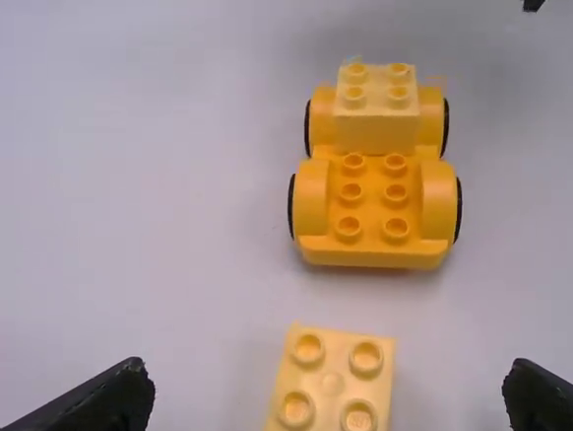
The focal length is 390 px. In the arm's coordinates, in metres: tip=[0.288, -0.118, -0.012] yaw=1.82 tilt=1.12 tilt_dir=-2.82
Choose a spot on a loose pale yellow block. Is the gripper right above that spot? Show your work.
Loose pale yellow block: pixel (330, 404)
Going straight down, the gripper lands at: (331, 393)
Error right in the image ≈ 0.000 m
Error up in the image ≈ -0.002 m
Image right, in the arm's axes = (cos(yaw), sin(yaw)) = (cos(1.82), sin(1.82)) = (-0.247, 0.969)
Image up, in the arm's axes = (-sin(yaw), cos(yaw)) = (-0.969, -0.247)
Move = error right × image right + error up × image up = 0.000 × (-0.247, 0.969) + (-0.002) × (-0.969, -0.247) = (0.002, 0.000) m
Goal = tip + move = (0.288, -0.118) + (0.002, 0.000) = (0.290, -0.118) m
Length of the move = √(0.002² + 0.000²) = 0.002 m
Lined up (within 0.02 m)? 0.002 < 0.02, so yes
